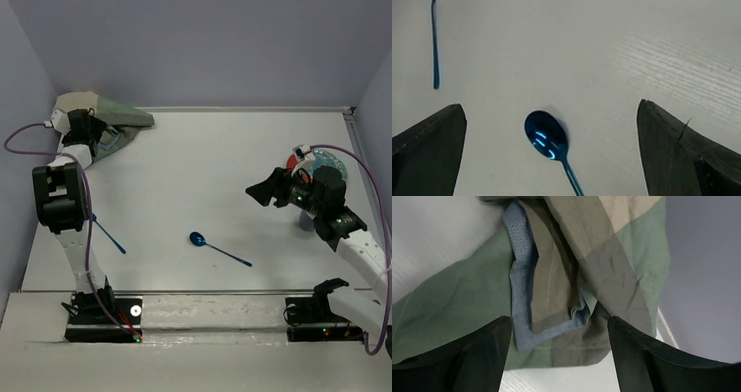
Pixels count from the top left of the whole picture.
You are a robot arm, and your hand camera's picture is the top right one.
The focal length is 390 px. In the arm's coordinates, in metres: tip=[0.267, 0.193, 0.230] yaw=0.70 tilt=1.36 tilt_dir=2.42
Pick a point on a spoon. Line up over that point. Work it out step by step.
Spoon: pixel (546, 139)
Going straight down, the gripper lands at: (715, 171)
Offset right in the image ≈ -0.149 m
Offset up in the image ≈ 0.045 m
Image right, in the arm's axes = (cos(yaw), sin(yaw)) = (cos(0.70), sin(0.70)) = (0.765, 0.644)
Image up, in the arm's axes = (-sin(yaw), cos(yaw)) = (-0.644, 0.765)
Move = offset right * image right + offset up * image up = -0.149 * (0.765, 0.644) + 0.045 * (-0.644, 0.765) = (-0.143, -0.062) m
Target = tip + move = (0.267, 0.193) + (-0.143, -0.062) = (0.124, 0.131) m
Distance to move = sqrt((-0.143)^2 + (-0.062)^2) = 0.156 m
Lined up already (within 0.02 m)? 0.156 >= 0.02, so no
